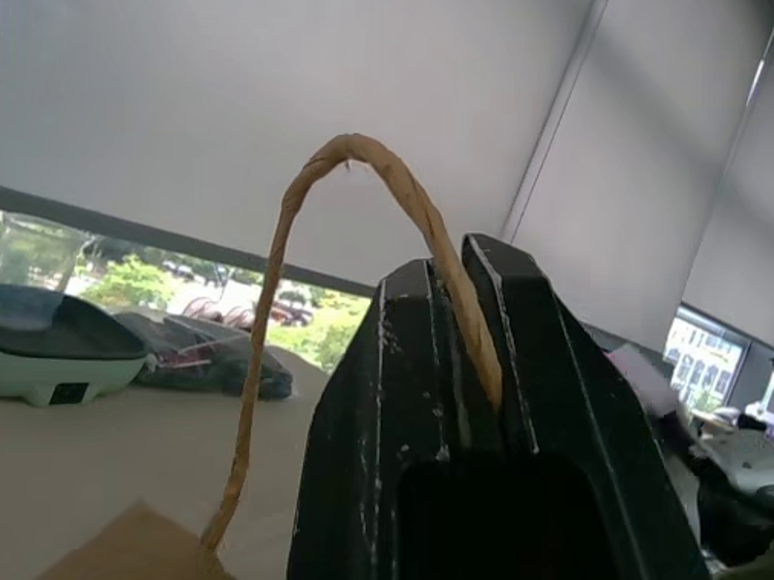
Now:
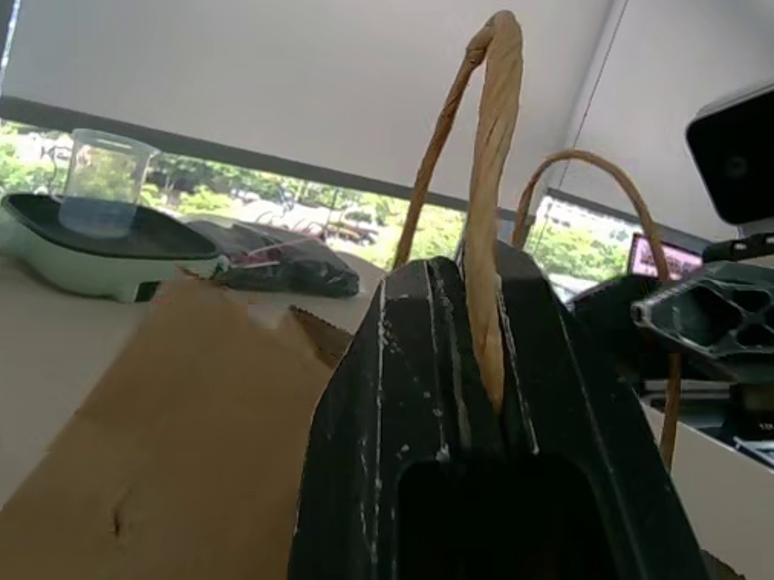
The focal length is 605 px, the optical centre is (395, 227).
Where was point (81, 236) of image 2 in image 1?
out of view
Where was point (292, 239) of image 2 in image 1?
[225, 336]
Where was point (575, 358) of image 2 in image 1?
on the gripper
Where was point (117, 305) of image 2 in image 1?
[28, 409]
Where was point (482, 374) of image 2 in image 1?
on the gripper
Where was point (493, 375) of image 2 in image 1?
on the gripper
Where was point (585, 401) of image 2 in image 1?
on the gripper
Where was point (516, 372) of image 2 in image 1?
on the gripper
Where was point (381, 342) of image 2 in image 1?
on the gripper
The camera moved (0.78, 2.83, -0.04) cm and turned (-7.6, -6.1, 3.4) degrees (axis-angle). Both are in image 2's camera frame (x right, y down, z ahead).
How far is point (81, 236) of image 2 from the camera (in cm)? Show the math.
Match in image 1: out of view, so can't triangulate
Depth by eye ≈ 58.2 cm
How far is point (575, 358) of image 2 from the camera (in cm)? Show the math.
Match in image 1: it moves with the camera, so can't triangulate
Depth by eye ≈ 6.3 cm
